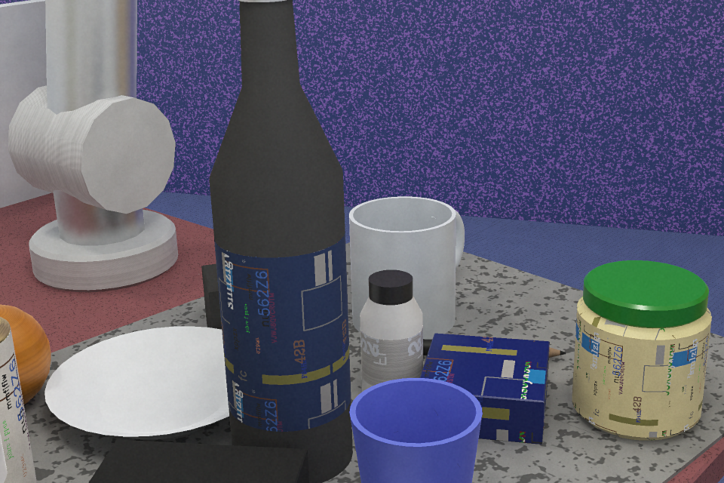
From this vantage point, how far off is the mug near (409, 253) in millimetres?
752 mm.
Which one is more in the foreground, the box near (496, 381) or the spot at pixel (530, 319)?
The box near (496, 381).
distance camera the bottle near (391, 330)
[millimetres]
667 mm.
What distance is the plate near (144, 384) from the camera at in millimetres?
720 mm.
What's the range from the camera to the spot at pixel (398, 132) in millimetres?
3090 mm.
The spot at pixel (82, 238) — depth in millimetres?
902 mm.
